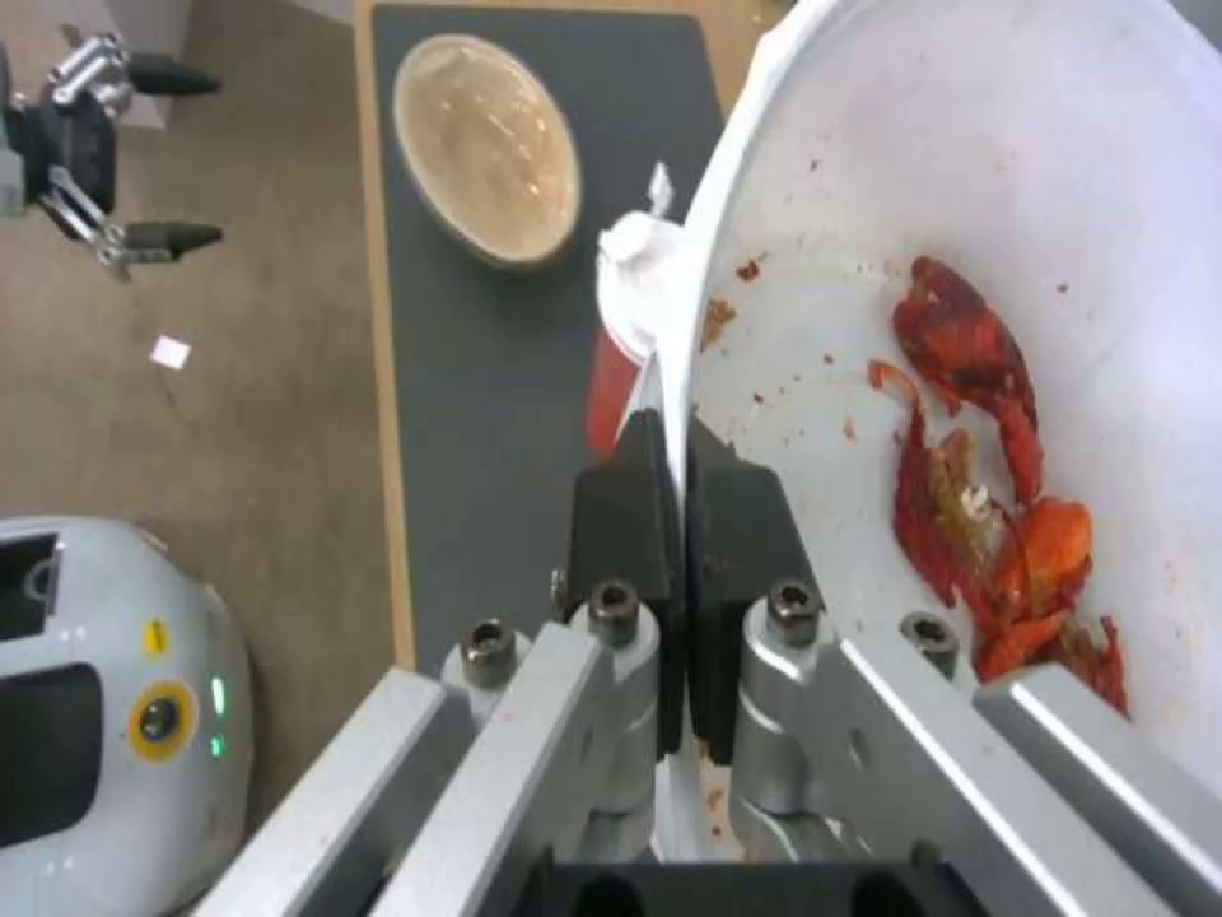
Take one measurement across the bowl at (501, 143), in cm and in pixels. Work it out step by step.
True size ≈ 15.4 cm
Endpoints: (415, 186), (562, 113)
Size in the image = √((562 - 415)² + (186 - 113)²) = 164 px
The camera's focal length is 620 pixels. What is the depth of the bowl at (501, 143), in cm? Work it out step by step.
Distance from the camera = focal length × true size / size in the image = 620 × 15.4 / 164 = 58.2 cm
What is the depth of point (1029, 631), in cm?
20.2
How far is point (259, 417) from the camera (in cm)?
130.3
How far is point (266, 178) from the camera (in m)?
1.454
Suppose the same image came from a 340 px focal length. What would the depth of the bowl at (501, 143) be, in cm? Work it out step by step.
Distance from the camera = focal length × true size / size in the image = 340 × 15.4 / 164 = 31.9 cm
